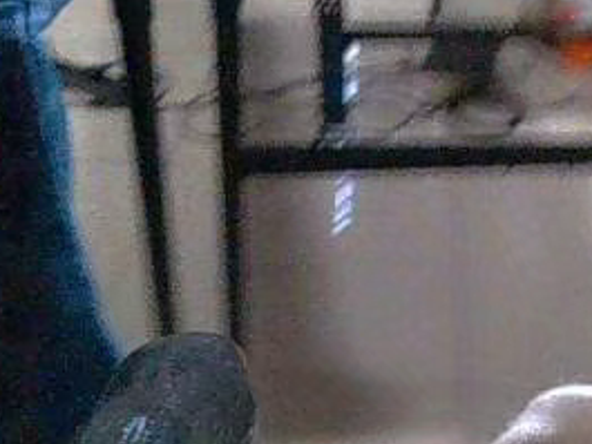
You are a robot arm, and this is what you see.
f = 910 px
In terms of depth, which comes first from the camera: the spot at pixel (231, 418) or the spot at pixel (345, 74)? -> The spot at pixel (231, 418).
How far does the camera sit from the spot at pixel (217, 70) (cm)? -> Roughly 81.4 centimeters.
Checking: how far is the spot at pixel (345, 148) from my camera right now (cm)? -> Roughly 85.4 centimeters.
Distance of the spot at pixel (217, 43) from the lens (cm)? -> Roughly 79.9 centimeters.
